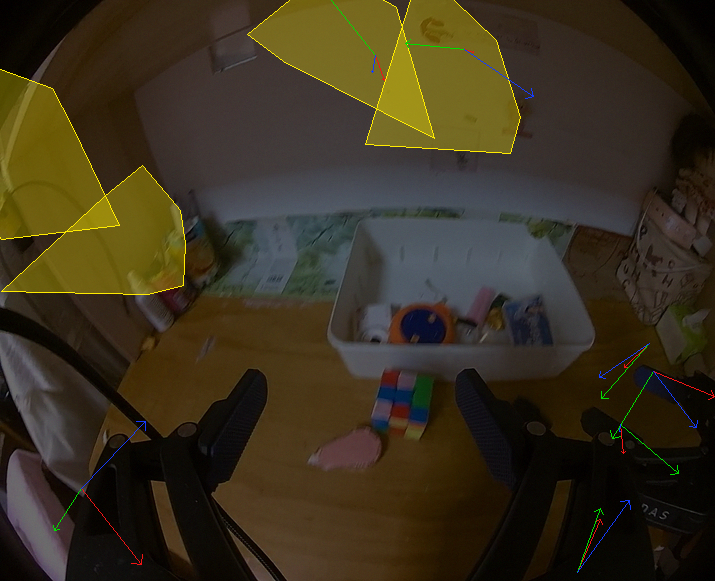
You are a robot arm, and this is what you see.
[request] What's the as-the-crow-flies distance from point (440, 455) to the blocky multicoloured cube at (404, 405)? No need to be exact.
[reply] Between point (440, 455) and the blocky multicoloured cube at (404, 405), the distance is 8 cm.
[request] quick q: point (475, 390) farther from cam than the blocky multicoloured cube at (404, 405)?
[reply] no
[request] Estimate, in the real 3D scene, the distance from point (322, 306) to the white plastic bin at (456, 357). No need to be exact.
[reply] The actual distance between point (322, 306) and the white plastic bin at (456, 357) is close to 23 cm.
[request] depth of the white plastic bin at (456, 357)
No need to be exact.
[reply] The camera sees the white plastic bin at (456, 357) at a depth of 26 cm.
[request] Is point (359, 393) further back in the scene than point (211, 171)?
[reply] no
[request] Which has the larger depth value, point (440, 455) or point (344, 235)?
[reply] As for point (440, 455) and point (344, 235), the farther away is point (344, 235).
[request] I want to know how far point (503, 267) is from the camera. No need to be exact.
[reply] Point (503, 267) lies at roughly 44 cm from the camera.
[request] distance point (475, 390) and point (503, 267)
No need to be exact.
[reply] The Euclidean distance from point (475, 390) to point (503, 267) measures 42 cm.
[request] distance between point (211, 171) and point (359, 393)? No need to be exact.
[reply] Measured in 3D, the distance from point (211, 171) to point (359, 393) is 44 cm.
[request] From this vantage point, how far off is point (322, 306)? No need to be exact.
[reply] The scene depth at point (322, 306) is 43 cm.
